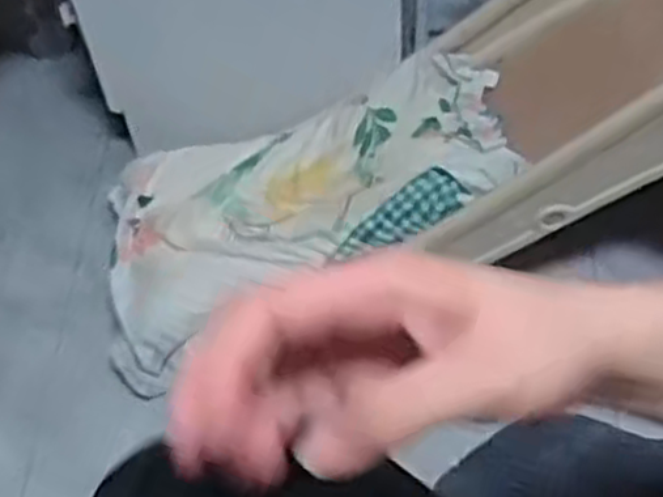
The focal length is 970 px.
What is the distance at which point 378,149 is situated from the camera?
1356mm

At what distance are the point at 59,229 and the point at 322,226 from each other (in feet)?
1.657

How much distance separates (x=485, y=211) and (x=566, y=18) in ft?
1.216

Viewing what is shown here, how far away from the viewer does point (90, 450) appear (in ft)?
4.381

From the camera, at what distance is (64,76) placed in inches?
66.51

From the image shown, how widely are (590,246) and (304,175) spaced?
0.414 m

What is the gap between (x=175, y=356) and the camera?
1.289m

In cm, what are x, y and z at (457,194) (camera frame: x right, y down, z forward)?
(16.1, -6.8, 122.6)

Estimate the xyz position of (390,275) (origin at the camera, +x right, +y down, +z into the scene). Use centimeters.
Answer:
(1.9, 0.9, 31.2)

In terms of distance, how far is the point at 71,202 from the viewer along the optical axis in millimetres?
1613

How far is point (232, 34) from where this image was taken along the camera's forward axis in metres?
1.461

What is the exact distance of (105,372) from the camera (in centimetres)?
138.4

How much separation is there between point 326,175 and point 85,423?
0.472m

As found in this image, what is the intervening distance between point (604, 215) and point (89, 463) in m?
0.762

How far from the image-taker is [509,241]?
1243 mm

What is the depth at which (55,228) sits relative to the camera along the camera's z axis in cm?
158.8

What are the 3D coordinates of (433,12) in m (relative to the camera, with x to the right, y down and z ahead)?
(0.187, -0.422, 1.764)

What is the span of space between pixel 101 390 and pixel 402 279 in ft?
3.729
